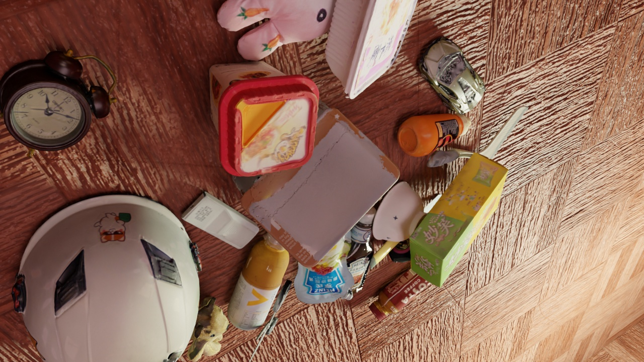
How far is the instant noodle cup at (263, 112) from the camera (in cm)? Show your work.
Edge pixels: (262, 61), (262, 174)
Real span: about 13.4 cm
Span in the image = 174 - 61 = 113 px
Focal length: about 460 px
Distance = focal length * real span / span in the image = 460 * 13.4 / 113 = 54.5 cm
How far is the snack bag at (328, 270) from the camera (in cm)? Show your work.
Edge pixels: (343, 236), (343, 298)
Real span: about 11.0 cm
Span in the image = 298 - 236 = 62 px
Distance = focal length * real span / span in the image = 460 * 11.0 / 62 = 81.6 cm
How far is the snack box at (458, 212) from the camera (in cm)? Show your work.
Edge pixels: (497, 162), (417, 274)
Real span: about 25.1 cm
Span in the image = sqrt((497 - 417)^2 + (274 - 162)^2) = 138 px
Distance = focal length * real span / span in the image = 460 * 25.1 / 138 = 83.7 cm
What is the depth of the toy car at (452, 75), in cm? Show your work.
Edge pixels: (426, 44), (475, 107)
Real span: about 12.6 cm
Span in the image = sqrt((475 - 426)^2 + (107 - 44)^2) = 80 px
Distance = focal length * real span / span in the image = 460 * 12.6 / 80 = 72.5 cm
